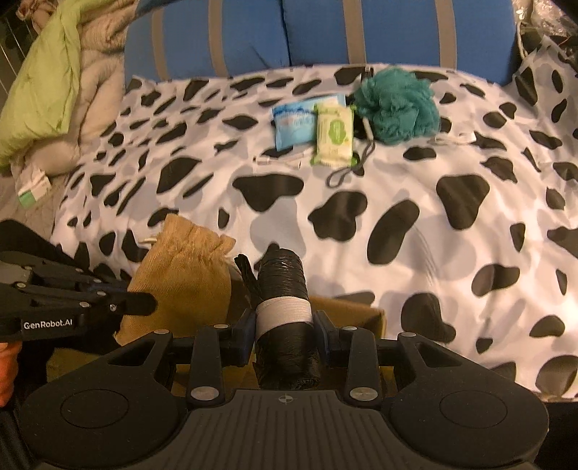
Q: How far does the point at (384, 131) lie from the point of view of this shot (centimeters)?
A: The point at (384, 131) sits about 34.5 centimeters away.
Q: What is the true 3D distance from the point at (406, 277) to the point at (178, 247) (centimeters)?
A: I'd say 22.5 centimeters.
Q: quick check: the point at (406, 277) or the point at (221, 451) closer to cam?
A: The point at (221, 451) is in front.
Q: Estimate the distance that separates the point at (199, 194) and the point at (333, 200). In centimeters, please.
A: It comes to 19.9 centimeters.
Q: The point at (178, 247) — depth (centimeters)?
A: It's roughly 20.6 centimeters from the lens.
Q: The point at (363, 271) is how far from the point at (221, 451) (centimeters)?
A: Somewhere around 26.4 centimeters.
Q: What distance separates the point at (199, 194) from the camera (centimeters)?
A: That's 38.7 centimeters.
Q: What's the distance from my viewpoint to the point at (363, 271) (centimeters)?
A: Depth: 28.5 centimeters.
